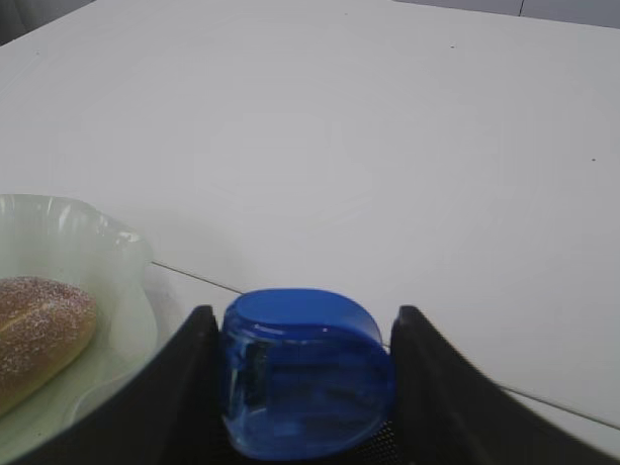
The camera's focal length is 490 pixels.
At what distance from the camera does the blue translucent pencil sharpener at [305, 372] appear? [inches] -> Estimated at 4.2 inches.
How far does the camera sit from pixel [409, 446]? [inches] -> I'd estimate 3.9 inches.
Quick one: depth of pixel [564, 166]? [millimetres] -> About 428 millimetres from the camera.
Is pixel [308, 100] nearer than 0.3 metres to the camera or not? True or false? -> False
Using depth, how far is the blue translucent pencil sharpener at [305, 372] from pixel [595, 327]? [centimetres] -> 27.0 centimetres
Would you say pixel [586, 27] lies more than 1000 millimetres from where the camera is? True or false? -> False
